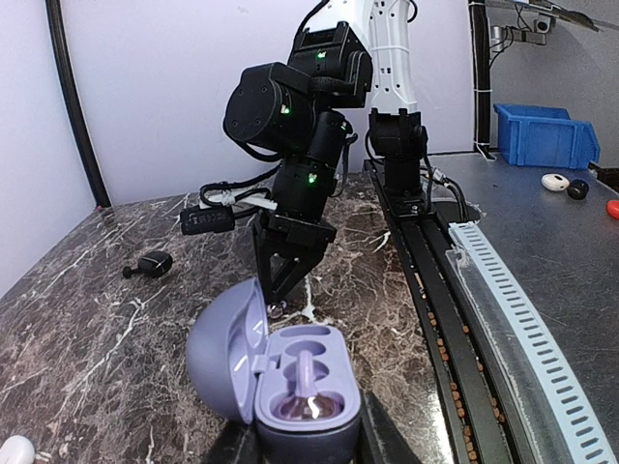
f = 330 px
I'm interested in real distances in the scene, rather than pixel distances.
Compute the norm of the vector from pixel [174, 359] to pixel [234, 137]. About 0.224 m, straight-line.
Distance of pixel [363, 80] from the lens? The depth is 0.293 m.
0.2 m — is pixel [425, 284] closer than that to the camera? no
